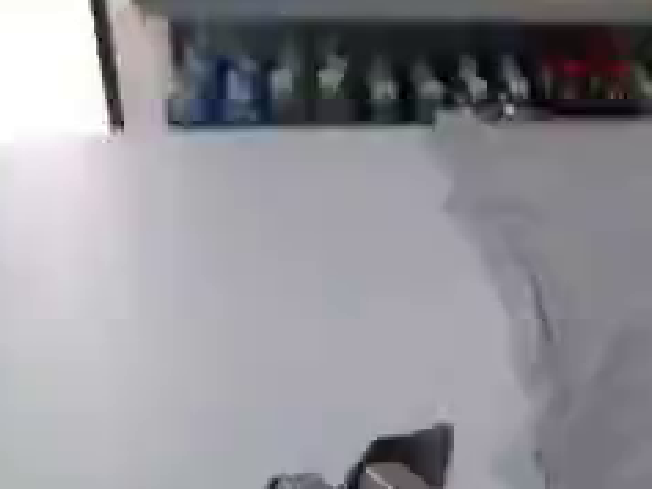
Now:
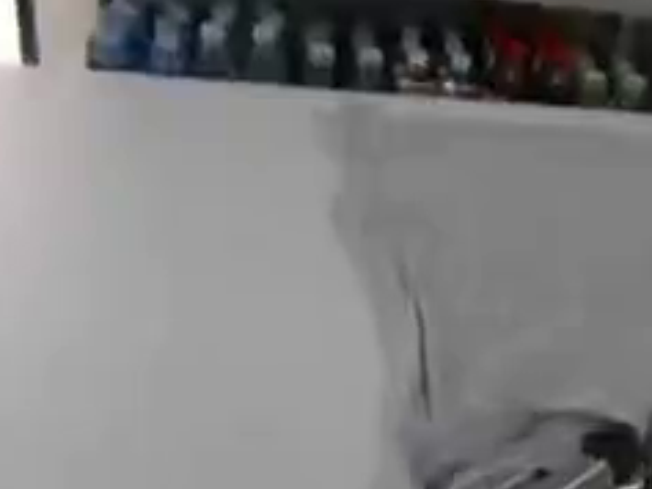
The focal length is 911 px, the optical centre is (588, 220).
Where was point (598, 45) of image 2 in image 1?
[651, 57]
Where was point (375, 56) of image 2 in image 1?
[435, 89]
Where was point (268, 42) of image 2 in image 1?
[334, 86]
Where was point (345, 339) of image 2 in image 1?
[463, 356]
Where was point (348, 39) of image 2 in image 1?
[407, 76]
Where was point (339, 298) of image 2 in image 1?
[452, 319]
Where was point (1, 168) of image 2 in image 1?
[129, 226]
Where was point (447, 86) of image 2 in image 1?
[508, 110]
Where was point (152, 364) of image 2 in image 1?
[293, 392]
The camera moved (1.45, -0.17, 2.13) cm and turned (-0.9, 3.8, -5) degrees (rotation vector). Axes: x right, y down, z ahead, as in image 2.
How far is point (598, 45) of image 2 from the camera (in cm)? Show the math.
In image 1: (651, 57)
Lens distortion: small
With the camera's turn undone = (651, 57) rotated by (0.9, -3.8, 5) degrees = (605, 46)
Shift in x = 605 - 598 = 7 px, too small to triangulate
Depth ≈ 163.8 cm
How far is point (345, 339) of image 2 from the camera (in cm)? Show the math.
In image 1: (463, 356)
Lens distortion: small
With the camera's turn undone = (463, 356) rotated by (0.9, -3.8, 5) degrees = (390, 329)
Shift in x = 390 - 345 = 45 px
Pixels from centre = 390 - 588 = -198 px
Depth = (focal length × move right - pixels from centre × move ahead) / shift = (911 × 1.45 - (-198) × 2.13) / 45 = (1320.95 - (-421.74)) / 45 = 1742.69 / 45 = 38.7 cm
